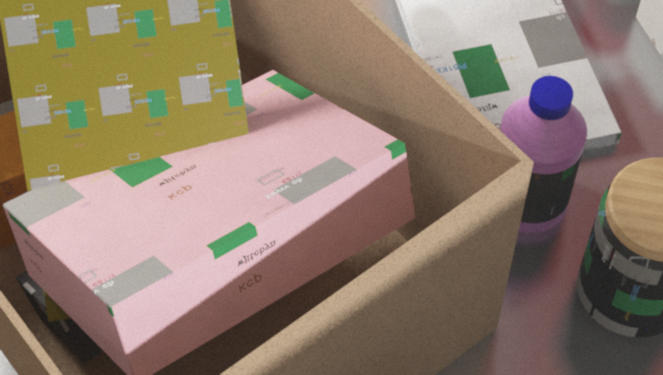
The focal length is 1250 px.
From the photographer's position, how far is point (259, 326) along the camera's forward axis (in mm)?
934

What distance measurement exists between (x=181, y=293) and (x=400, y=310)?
138 mm

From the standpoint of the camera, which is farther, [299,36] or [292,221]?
[299,36]

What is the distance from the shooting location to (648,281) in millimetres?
853

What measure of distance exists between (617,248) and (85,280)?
1.173 ft

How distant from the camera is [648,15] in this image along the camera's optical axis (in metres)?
1.07

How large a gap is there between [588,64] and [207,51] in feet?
1.21

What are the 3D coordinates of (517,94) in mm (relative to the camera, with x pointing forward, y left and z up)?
(1032, -154, 77)

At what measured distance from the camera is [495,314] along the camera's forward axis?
35.77 inches

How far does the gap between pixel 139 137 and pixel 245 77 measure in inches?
9.71

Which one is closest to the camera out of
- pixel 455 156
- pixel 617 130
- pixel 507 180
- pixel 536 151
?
pixel 507 180

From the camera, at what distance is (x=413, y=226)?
3.100 feet

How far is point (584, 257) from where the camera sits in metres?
0.92

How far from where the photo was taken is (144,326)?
72.7cm

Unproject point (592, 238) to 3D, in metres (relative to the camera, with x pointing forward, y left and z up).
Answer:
(0.887, -0.185, -0.036)

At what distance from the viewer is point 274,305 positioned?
0.94 m

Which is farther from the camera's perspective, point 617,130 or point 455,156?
point 617,130
